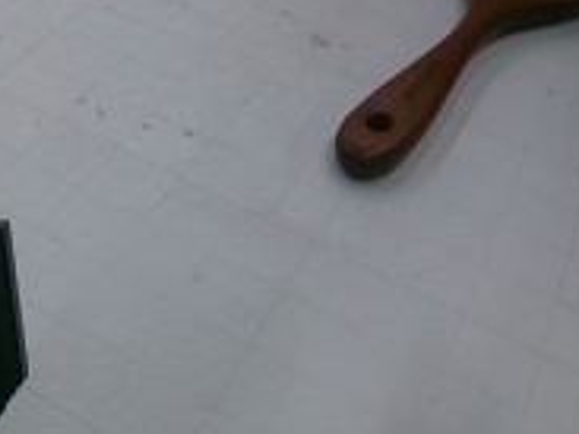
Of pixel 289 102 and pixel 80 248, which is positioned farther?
pixel 289 102

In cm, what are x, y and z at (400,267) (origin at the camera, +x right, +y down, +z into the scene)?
(3.3, 1.5, 20.7)

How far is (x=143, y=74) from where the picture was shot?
248 millimetres

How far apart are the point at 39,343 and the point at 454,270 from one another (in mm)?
120

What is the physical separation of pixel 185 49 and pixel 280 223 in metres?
0.088

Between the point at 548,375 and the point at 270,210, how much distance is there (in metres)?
0.093

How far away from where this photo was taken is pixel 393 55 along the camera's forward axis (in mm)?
273

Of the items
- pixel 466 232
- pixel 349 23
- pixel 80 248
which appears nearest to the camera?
pixel 80 248

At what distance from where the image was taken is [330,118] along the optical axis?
0.245 metres

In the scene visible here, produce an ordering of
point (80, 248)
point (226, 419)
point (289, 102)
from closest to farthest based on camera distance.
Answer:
point (226, 419) → point (80, 248) → point (289, 102)

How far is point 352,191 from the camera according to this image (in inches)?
8.82

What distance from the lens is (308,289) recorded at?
0.198 metres

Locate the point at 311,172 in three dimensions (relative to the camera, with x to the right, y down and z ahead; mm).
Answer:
(7, -15, 227)

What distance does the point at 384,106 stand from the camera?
233 millimetres

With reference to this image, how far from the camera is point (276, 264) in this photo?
0.664 feet

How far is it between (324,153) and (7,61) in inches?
4.62

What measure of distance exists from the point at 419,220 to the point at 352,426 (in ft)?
0.241

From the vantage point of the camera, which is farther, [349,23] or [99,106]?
[349,23]

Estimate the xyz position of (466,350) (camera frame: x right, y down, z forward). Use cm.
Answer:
(4.9, 3.7, 19.2)

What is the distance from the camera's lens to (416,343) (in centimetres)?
19.1

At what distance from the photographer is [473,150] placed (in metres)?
0.244

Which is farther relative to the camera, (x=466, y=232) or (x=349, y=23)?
(x=349, y=23)

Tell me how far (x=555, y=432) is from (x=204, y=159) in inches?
5.14
